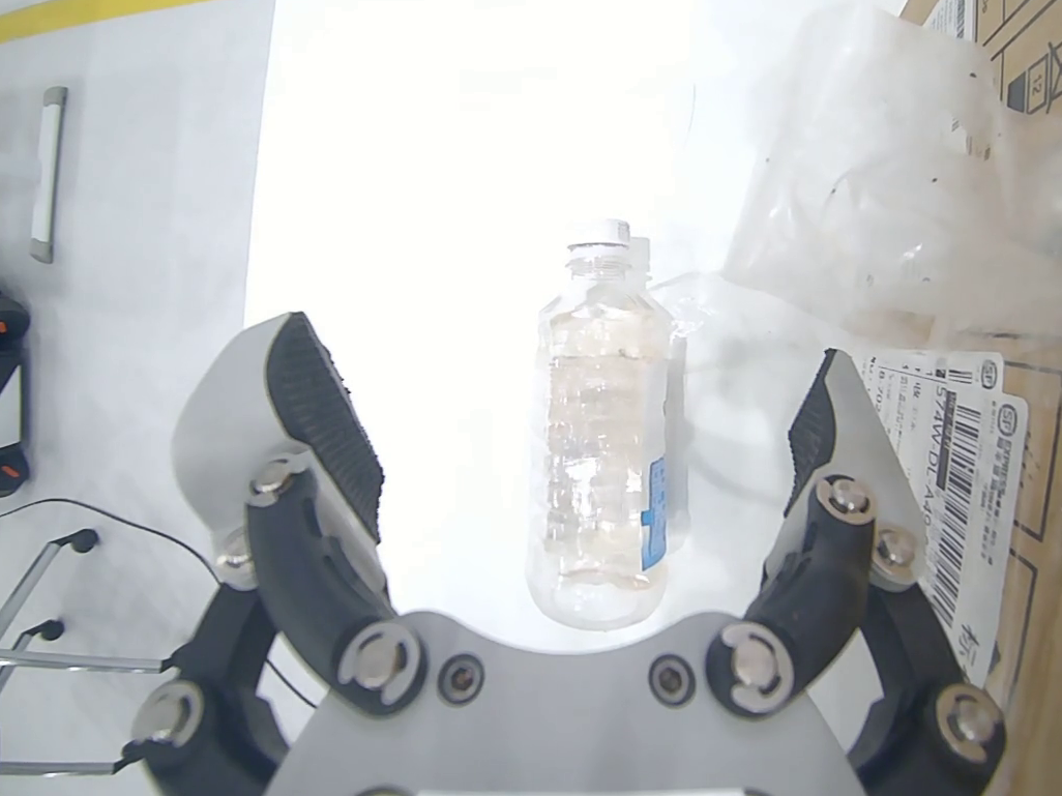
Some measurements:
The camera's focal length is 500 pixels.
- Not the length, the width: how wide is the bottle at (601, 347)? Tell me briefly.
- I'd put it at 5.6cm.
- From end to end, how long is the bottle at (601, 347)? Tell me briefly.
- It measures roughly 18.5cm.
